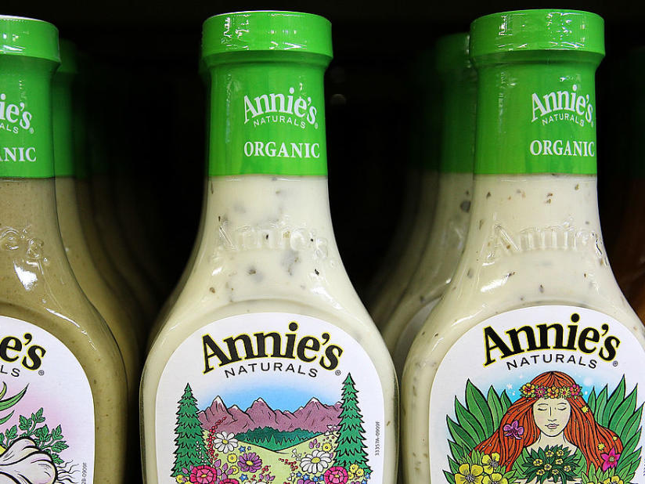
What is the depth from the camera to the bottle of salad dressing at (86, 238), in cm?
39.0
